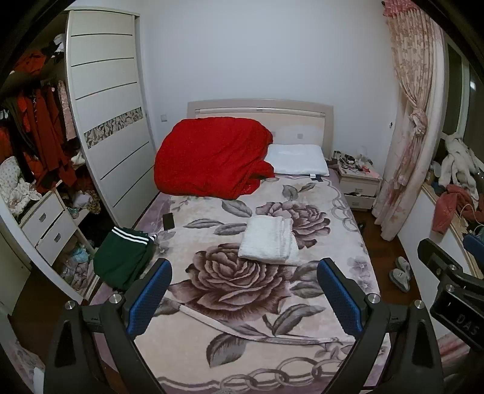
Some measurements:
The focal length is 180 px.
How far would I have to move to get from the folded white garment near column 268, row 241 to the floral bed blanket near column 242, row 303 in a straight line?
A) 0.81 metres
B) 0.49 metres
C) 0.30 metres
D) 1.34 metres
C
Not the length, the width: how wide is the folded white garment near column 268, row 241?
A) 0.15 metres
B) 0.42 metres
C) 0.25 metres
C
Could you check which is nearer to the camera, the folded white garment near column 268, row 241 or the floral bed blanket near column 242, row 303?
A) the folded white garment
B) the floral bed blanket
B
